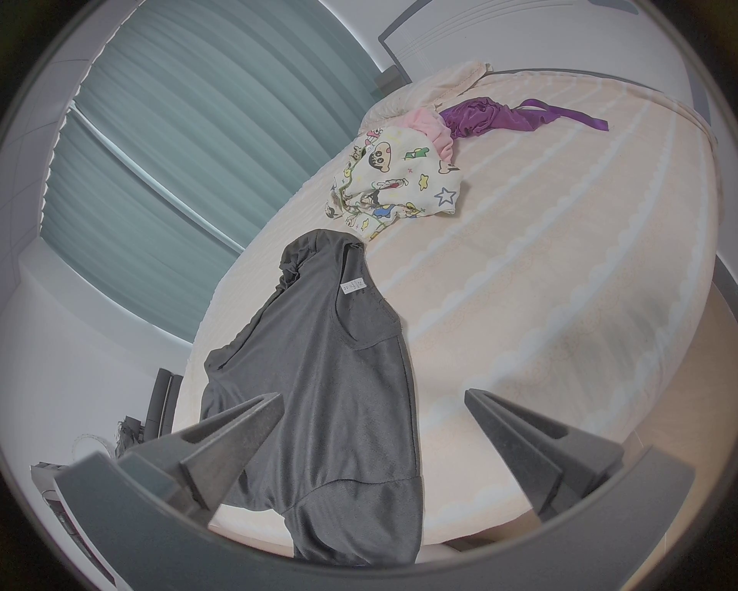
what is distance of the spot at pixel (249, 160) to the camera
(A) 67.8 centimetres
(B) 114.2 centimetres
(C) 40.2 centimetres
B
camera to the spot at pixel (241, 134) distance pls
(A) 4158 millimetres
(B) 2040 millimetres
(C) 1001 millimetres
C
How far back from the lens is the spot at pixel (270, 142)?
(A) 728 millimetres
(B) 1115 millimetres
B
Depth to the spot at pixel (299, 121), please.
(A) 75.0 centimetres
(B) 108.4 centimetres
B
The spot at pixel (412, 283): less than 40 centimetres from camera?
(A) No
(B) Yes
B
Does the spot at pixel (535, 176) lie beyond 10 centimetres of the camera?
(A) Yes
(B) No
A
